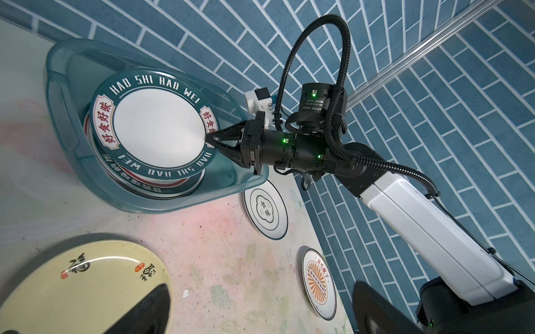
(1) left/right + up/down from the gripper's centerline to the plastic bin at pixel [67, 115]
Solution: Left 8 inches / up 2 inches
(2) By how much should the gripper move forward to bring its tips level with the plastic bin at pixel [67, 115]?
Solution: 6 inches
